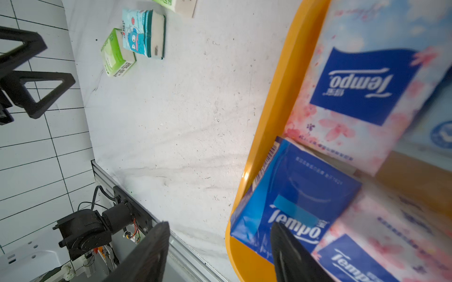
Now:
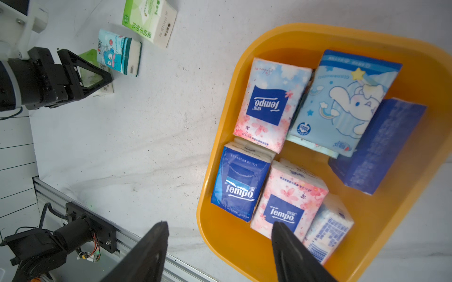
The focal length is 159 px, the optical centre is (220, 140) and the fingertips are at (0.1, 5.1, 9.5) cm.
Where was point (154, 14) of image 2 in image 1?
out of view
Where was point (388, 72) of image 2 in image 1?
out of view
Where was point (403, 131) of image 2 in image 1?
out of view
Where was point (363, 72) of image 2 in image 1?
out of view
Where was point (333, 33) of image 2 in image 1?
out of view
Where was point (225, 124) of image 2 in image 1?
[270, 118]
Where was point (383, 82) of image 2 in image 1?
out of view
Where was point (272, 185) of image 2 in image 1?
[352, 222]
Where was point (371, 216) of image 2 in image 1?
out of view
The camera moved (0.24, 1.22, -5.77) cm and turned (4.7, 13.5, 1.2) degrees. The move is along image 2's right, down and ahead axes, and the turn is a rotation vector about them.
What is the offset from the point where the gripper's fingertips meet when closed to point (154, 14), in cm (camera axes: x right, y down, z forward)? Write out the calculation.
Match in image 1: out of view, so can't triangulate
Estimated depth: about 21.5 cm
Right of the camera: about -8.9 cm
Down from the camera: about -16.1 cm
Offset = (right, down, depth) - fingertips = (-8.9, -16.1, 21.5) - (0.1, 5.1, 9.5) = (-9.0, -21.2, 12.0) cm
Would the fingertips close on that exact spot? no
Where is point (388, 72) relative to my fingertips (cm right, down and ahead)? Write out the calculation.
Match in image 1: out of view, so can't triangulate
Estimated depth: about 11.8 cm
Right of the camera: about 12.6 cm
Down from the camera: about -4.8 cm
Offset = (right, down, depth) - fingertips = (12.6, -4.8, 11.8) - (0.1, 5.1, 9.5) = (12.5, -9.9, 2.3) cm
Would the fingertips close on that exact spot? no
